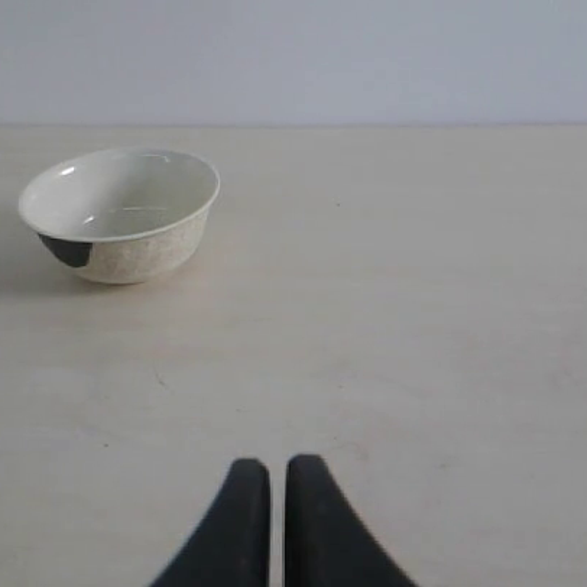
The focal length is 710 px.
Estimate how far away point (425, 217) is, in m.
0.516
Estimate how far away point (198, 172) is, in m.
0.477
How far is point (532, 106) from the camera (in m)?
0.627
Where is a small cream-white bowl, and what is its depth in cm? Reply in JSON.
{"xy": [119, 216], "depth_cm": 50.2}
